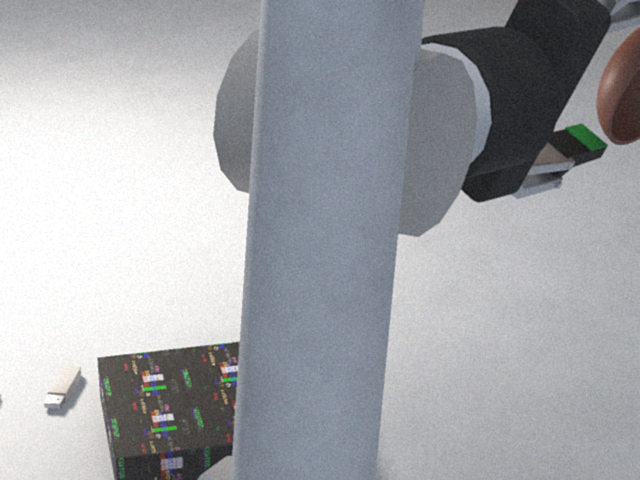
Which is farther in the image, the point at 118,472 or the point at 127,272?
the point at 127,272

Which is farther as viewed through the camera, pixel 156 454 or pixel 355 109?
pixel 156 454

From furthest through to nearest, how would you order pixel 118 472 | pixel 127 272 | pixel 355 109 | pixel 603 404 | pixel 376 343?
pixel 127 272
pixel 603 404
pixel 118 472
pixel 376 343
pixel 355 109

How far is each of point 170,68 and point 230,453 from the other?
34.95 inches

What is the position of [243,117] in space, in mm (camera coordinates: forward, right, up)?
(715, -35, 57)

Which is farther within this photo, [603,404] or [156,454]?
[603,404]

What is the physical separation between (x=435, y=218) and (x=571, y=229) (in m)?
0.657

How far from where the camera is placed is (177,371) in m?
1.066

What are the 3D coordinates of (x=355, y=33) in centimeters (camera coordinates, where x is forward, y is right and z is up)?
(61.1, 1.4, 8.2)

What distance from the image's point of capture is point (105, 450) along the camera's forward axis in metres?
1.039

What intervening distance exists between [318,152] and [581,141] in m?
0.337

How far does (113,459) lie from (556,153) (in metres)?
0.344

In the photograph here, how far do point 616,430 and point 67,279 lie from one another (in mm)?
480

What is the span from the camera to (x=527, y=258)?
51.58 inches

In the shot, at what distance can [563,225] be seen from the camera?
1372 millimetres

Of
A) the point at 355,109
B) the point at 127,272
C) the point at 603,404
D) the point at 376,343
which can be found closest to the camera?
the point at 355,109

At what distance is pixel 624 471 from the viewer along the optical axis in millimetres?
1009

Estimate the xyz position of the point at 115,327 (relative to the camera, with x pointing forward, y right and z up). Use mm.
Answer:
(1202, -159, -68)

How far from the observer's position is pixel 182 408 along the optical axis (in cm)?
102.0

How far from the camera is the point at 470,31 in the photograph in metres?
0.790

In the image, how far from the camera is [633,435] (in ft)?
3.444

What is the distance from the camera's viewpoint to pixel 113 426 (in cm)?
100.0

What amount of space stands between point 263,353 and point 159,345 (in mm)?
525
